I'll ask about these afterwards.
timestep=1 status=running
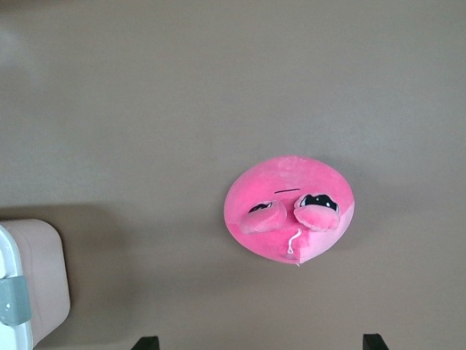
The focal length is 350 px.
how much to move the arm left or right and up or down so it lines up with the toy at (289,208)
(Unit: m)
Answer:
The offset is 0.019 meters right and 0.035 meters up.
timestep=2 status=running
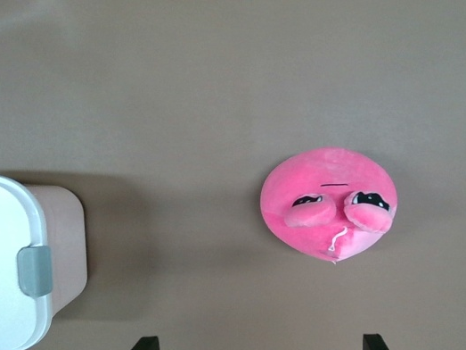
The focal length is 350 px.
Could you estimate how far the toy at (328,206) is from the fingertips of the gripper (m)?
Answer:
The fingertips are 0.239 meters from the toy at (328,206).
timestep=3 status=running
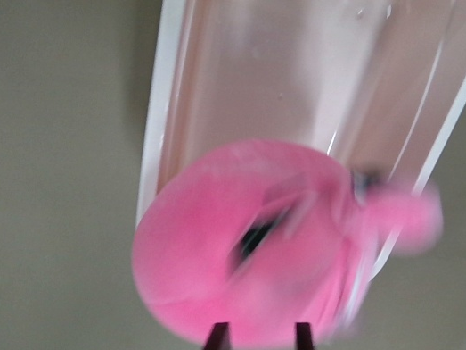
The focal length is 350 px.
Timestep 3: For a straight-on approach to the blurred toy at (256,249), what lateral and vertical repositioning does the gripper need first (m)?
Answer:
Shift 0.004 meters left and 0.038 meters up.
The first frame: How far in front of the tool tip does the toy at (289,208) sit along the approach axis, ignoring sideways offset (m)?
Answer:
Estimated 0.283 meters.
